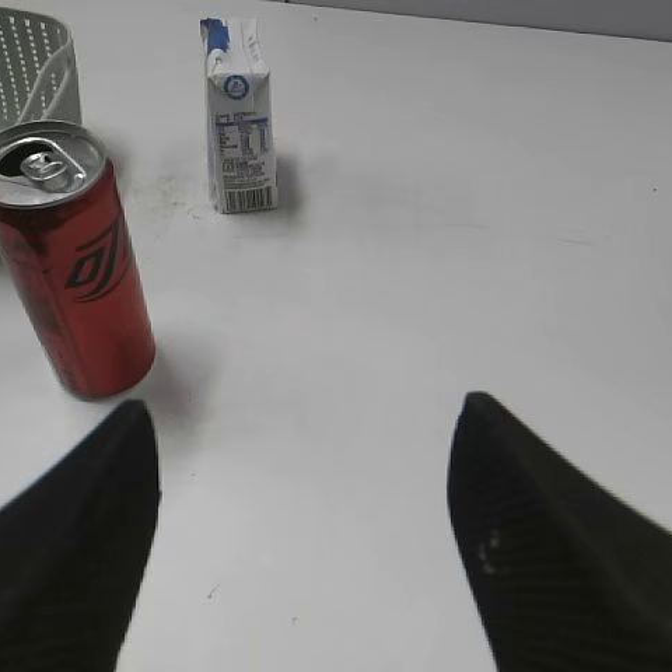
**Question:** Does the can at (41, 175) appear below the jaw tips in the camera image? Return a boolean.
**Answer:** false

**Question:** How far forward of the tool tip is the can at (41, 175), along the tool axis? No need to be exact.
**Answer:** ~7 in

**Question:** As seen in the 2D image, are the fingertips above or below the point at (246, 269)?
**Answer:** below

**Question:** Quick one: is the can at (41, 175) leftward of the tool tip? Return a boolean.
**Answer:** true

